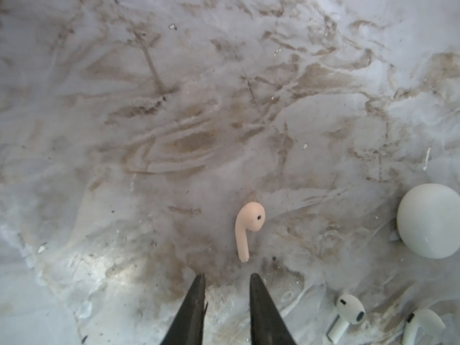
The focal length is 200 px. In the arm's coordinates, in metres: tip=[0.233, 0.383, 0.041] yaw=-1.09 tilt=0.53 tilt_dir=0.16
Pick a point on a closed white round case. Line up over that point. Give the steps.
Closed white round case: at (432, 220)
Spot straight below the gripper: (219, 265)
Gap right in the image ≈ 0.145 m
Gap up in the image ≈ 0.021 m
Image right, in the arm's axes = (cos(yaw), sin(yaw)) = (cos(-1.09), sin(-1.09)) = (0.462, -0.887)
Image up, in the arm's axes = (-sin(yaw), cos(yaw)) = (0.887, 0.462)
Move = gap right × image right + gap up × image up = 0.145 × (0.462, -0.887) + 0.021 × (0.887, 0.462) = (0.086, -0.119) m
Target = tip + move = (0.233, 0.383) + (0.086, -0.119) = (0.319, 0.264) m
Distance to move = √(0.086² + (-0.119)²) = 0.147 m
Lined up before moving (within 0.02 m)? 0.147 ≥ 0.02, so no
